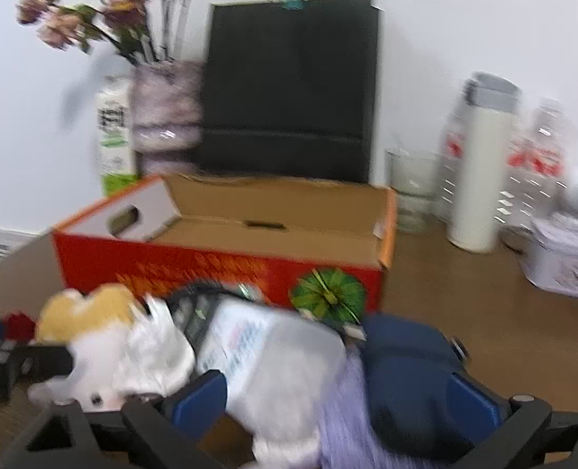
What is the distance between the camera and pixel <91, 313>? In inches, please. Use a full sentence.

From where the picture was taken, pixel <91, 313> is about 9.2in away.

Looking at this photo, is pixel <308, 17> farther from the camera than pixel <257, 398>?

yes

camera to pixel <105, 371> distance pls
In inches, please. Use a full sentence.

Relative to the camera, pixel <105, 371> sits at a depth of 7.9in.

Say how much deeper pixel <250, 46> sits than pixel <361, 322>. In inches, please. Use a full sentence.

Behind pixel <361, 322>, at a greater camera distance, sits pixel <250, 46>, by 9.2in.

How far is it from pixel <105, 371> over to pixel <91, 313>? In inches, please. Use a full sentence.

Pixel <91, 313> lies at a distance from pixel <105, 371> of about 1.9in.

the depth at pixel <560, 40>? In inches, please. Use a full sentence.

The camera's distance to pixel <560, 40> comes out to 17.5in.

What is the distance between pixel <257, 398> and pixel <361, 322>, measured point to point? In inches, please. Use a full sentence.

Pixel <257, 398> and pixel <361, 322> sit about 4.9in from each other.

